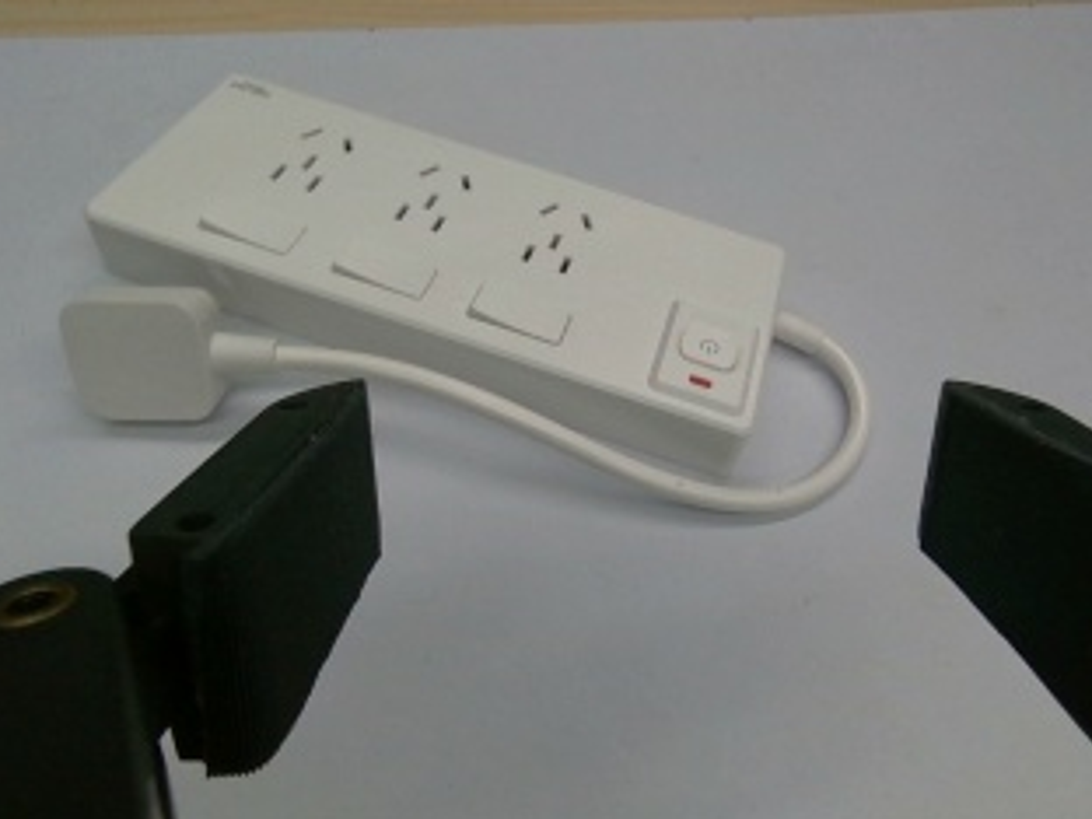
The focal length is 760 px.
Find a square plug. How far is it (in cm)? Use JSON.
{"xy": [141, 355], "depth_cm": 20.1}
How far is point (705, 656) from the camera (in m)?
0.204
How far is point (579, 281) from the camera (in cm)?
24.1
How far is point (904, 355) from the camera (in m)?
0.278
